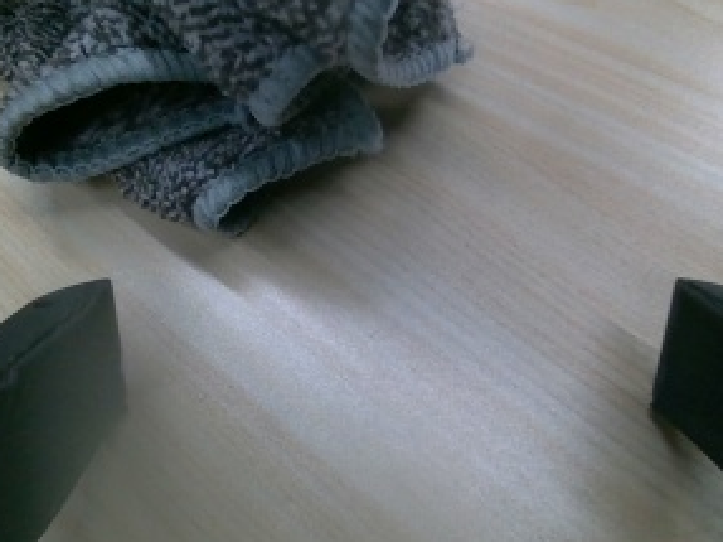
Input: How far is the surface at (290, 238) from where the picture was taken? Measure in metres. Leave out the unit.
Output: 0.111
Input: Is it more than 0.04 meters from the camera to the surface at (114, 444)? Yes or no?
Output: Yes.
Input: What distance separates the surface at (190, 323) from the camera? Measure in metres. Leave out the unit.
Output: 0.102
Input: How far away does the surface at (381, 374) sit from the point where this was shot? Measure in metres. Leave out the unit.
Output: 0.099
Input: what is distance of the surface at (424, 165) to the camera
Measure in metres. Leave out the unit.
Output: 0.120
